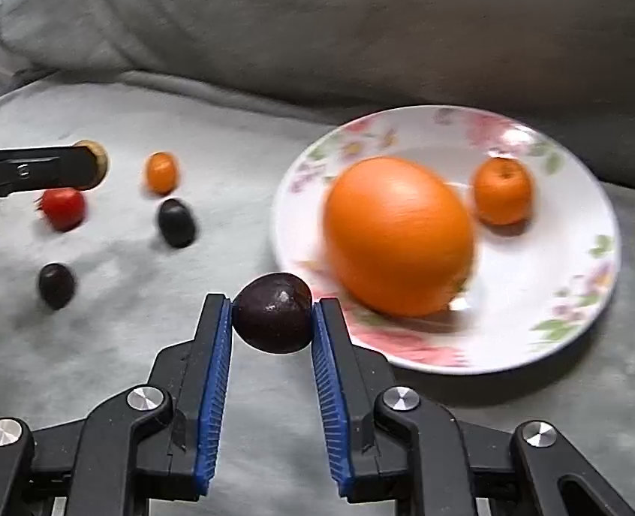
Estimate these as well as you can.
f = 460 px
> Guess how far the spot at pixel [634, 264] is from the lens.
224 millimetres
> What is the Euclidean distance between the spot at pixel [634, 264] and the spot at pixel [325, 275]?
182 millimetres
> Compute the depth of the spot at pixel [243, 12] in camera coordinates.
287 millimetres
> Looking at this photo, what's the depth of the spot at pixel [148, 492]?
67 millimetres
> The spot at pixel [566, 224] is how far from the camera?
227 millimetres
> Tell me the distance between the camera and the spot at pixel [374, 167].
198 millimetres
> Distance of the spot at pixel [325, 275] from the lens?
218 millimetres
